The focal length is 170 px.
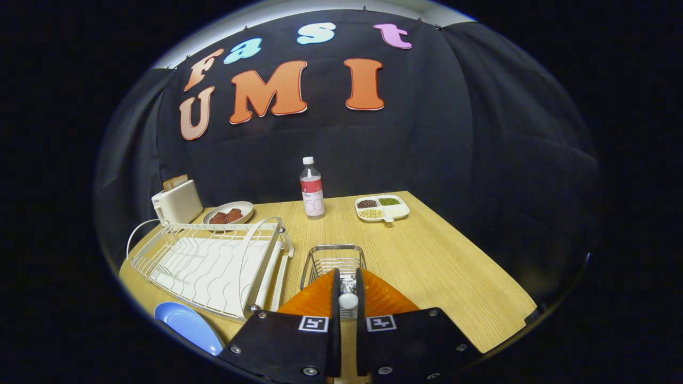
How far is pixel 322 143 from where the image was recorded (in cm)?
63.7

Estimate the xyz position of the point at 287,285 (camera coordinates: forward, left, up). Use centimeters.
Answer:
(25.1, 9.9, -16.7)

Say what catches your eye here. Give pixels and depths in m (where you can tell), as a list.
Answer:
- little wire basket (333, 261)
- shallow dish (229, 212): 0.515 m
- white wire dish rack (211, 261)
- divided white tray (382, 208): 0.494 m
- spoon (348, 297)
- blue plate (187, 322)

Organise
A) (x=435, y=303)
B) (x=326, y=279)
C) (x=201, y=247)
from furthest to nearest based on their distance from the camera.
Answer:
1. (x=201, y=247)
2. (x=435, y=303)
3. (x=326, y=279)

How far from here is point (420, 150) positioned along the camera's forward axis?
0.670m

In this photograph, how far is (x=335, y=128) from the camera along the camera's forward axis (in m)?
0.618

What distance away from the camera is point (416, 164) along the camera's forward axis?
0.696m

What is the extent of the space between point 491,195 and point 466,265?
0.570 metres

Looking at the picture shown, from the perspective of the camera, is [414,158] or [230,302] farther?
[414,158]

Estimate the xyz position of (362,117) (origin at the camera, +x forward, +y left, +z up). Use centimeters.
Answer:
(60.6, -6.4, 36.2)

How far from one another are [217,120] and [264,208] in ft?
1.710

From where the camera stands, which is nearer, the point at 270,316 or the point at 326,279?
the point at 270,316

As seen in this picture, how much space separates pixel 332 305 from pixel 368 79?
0.773 m

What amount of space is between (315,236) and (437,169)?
0.609m

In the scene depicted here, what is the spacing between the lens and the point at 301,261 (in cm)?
31.5

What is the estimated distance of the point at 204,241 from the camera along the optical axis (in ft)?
1.140

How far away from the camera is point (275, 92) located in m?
0.526

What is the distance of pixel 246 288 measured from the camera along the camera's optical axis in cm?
23.0
